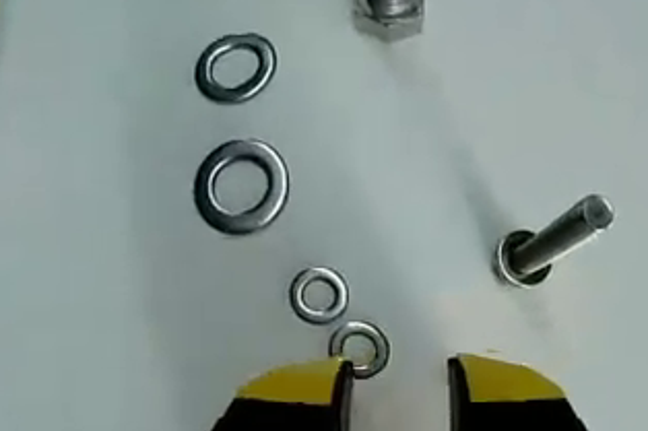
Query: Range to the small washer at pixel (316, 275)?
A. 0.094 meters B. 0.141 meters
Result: B
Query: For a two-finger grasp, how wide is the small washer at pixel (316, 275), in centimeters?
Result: 1.9 centimeters
